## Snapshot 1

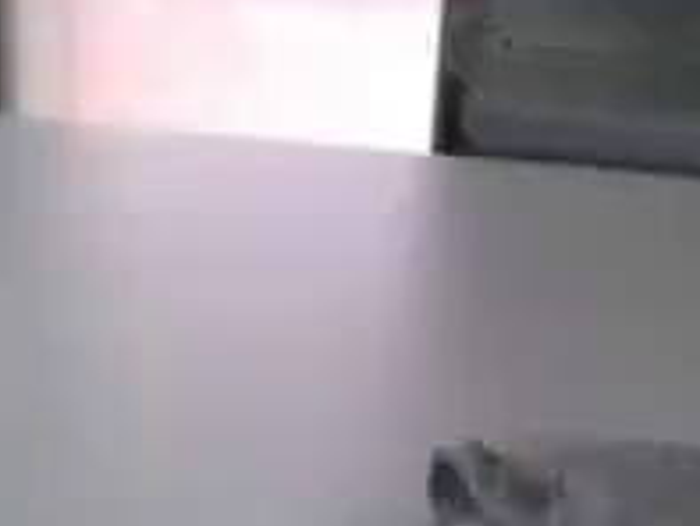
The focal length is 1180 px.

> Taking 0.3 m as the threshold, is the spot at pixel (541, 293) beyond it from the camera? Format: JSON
{"result": true}
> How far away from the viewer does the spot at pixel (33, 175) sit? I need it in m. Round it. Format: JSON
{"result_m": 0.56}
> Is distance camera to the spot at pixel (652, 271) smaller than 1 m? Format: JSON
{"result": true}
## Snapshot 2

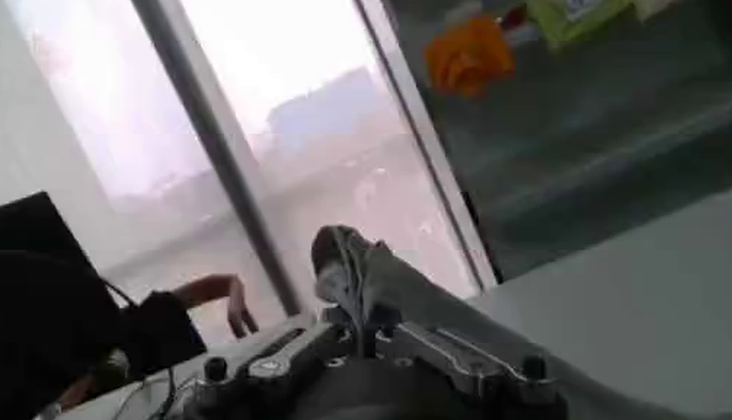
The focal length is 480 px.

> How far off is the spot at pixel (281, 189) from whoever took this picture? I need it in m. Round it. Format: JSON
{"result_m": 1.80}
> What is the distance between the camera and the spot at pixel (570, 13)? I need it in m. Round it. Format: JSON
{"result_m": 1.09}
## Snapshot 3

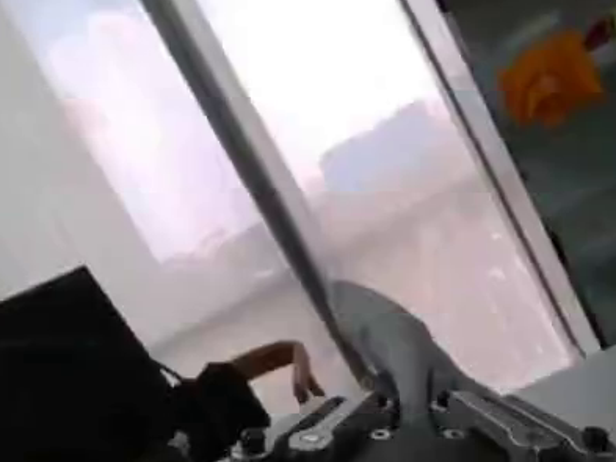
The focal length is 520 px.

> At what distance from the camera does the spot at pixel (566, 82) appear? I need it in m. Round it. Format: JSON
{"result_m": 0.98}
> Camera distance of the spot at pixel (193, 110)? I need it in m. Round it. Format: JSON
{"result_m": 1.84}
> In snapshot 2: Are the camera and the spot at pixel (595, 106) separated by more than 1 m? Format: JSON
{"result": true}
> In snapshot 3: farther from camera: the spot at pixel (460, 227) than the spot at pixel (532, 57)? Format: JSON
{"result": true}
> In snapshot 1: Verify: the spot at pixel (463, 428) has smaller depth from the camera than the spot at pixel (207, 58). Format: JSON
{"result": true}
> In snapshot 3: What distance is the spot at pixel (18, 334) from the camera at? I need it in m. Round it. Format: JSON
{"result_m": 0.77}
